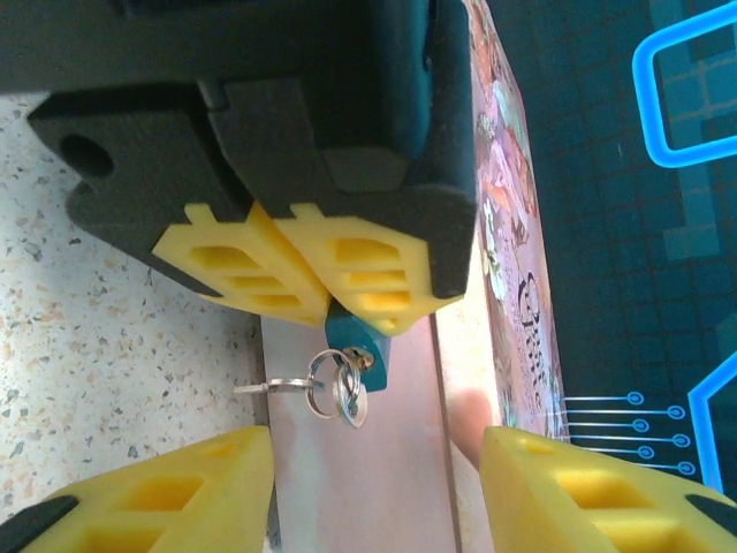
depth of the padlock at [351, 336] = 4 inches
the spot at [31, 416] camera range = 5 inches
the spot at [484, 40] distance to camera = 7 inches
depth to the spot at [293, 459] = 6 inches
range the spot at [185, 454] to the spot at [484, 40] = 7 inches
the spot at [59, 233] camera depth = 6 inches
